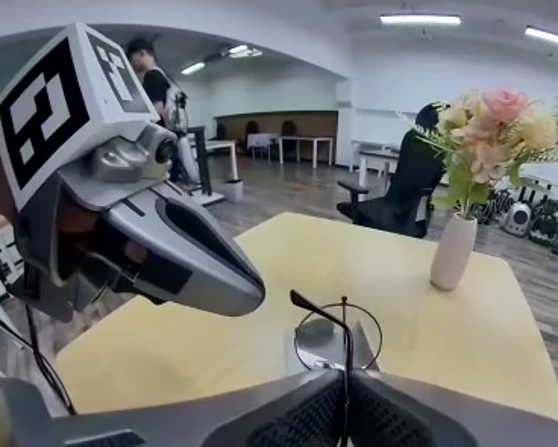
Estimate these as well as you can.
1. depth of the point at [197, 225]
I'd estimate 16.3 cm.
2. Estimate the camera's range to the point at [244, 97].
I'd say 627.5 cm.
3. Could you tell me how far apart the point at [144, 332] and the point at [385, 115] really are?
Around 558.1 cm.
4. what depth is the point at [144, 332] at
Looks like 29.4 cm.
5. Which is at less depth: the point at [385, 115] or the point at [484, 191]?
The point at [484, 191], it seems.
